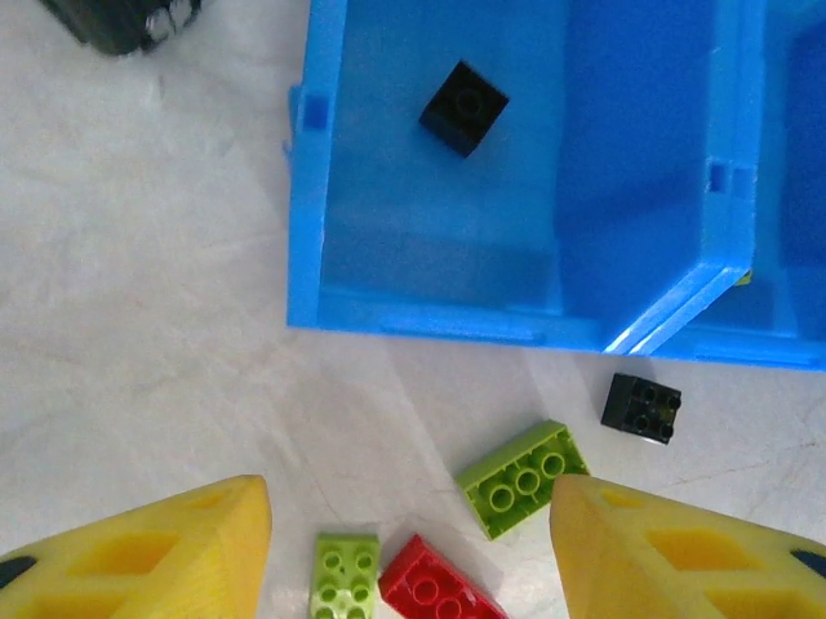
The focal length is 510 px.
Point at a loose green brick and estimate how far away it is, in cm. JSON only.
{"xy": [523, 479], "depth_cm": 26.7}
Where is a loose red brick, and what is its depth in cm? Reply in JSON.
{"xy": [433, 587], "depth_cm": 25.1}
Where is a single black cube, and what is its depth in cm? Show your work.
Pixel: (463, 106)
Edges: (441, 140), (485, 80)
Apparent size = √((485 − 441)² + (140 − 80)²) = 74 px
Real size ≈ 3.7 cm
Depth = focal length × real size ÷ apparent size = 510 × 3.7 ÷ 74 = 25.5 cm
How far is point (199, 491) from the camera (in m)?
0.082
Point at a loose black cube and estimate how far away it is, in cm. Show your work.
Pixel: (642, 408)
Edges: (606, 397), (675, 418)
Apparent size = √((675 − 606)² + (418 − 397)²) = 72 px
Real size ≈ 3.8 cm
Depth = focal length × real size ÷ apparent size = 510 × 3.8 ÷ 72 = 26.9 cm
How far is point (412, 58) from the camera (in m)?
0.270
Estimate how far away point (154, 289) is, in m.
0.246
